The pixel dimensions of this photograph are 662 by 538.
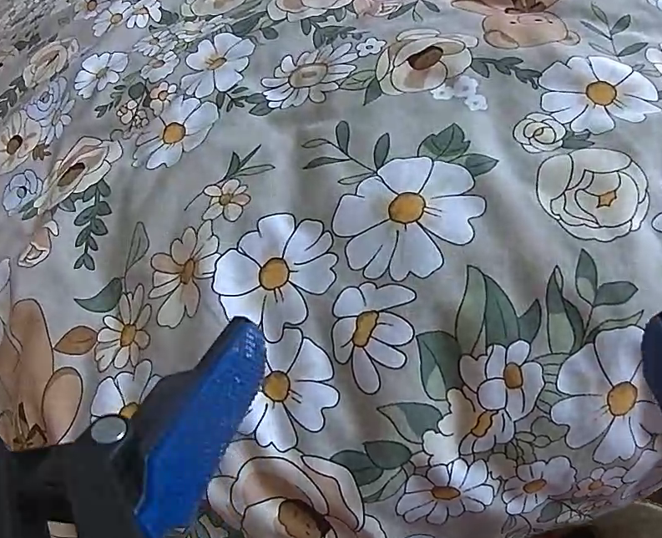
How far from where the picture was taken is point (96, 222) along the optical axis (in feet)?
1.168

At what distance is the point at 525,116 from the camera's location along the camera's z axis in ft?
0.959

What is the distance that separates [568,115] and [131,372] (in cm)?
30.9

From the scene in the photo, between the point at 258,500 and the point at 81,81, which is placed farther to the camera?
the point at 81,81

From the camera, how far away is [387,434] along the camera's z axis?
0.781 ft

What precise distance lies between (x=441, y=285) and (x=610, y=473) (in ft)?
0.463

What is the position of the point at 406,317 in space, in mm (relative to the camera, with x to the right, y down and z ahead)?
(36, 23, 247)

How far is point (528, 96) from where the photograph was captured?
11.90 inches

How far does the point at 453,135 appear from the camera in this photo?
11.68 inches

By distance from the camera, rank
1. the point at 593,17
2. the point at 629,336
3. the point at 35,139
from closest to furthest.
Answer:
the point at 629,336 < the point at 593,17 < the point at 35,139

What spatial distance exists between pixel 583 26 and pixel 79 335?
428mm

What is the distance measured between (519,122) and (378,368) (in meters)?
0.174

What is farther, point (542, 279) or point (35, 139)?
point (35, 139)

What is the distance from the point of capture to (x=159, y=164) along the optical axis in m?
0.364

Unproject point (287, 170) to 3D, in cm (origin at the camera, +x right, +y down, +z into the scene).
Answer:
(-2.9, -6.2, 32.5)

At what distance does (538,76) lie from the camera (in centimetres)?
30.7

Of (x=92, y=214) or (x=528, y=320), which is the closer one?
(x=528, y=320)

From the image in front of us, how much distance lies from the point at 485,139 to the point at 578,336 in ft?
0.434

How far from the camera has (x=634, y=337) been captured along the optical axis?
0.217 metres

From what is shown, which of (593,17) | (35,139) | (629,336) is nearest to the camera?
(629,336)

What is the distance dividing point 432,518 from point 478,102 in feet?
0.841

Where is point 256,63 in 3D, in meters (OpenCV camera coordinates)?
(-0.067, -0.165, 0.399)

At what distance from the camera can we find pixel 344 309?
0.262 meters
